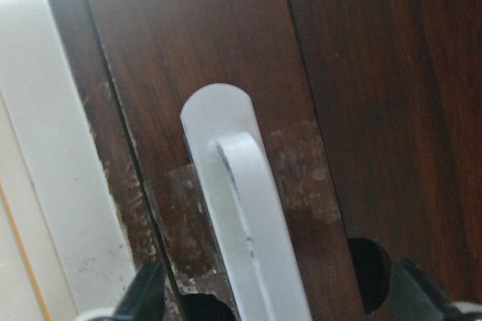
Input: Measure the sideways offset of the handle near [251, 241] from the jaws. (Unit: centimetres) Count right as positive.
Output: -1.0
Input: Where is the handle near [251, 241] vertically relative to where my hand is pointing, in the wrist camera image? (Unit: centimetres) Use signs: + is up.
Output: 2.0
